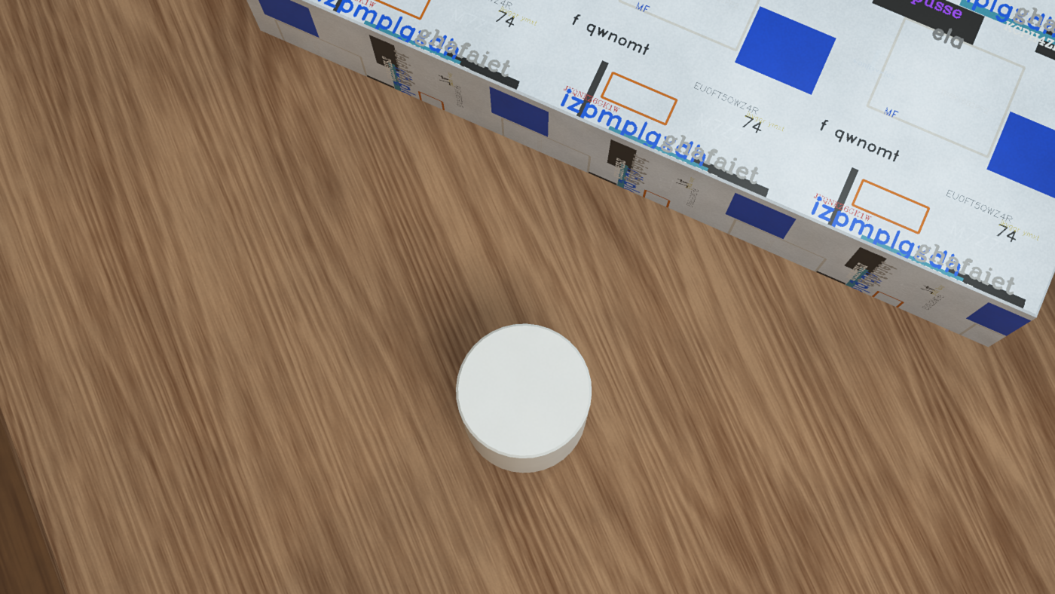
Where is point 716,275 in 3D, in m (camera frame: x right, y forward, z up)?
(0.069, 0.574, 0.008)

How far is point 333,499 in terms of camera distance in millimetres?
558

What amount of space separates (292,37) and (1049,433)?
0.312m

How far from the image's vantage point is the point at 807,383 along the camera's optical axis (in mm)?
566

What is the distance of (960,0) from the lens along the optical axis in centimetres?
53.5

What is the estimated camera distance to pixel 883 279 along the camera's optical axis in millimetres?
546

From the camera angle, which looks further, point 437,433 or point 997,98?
point 437,433

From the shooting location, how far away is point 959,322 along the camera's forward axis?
55.4cm

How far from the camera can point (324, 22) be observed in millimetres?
549

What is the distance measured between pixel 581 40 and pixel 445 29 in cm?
4.6

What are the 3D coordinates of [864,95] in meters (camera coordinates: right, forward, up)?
(0.114, 0.528, 0.068)

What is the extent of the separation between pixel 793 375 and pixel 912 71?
116mm

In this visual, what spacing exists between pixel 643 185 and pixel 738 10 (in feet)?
0.238

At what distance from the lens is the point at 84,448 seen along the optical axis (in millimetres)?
562

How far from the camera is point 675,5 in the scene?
1.754 ft
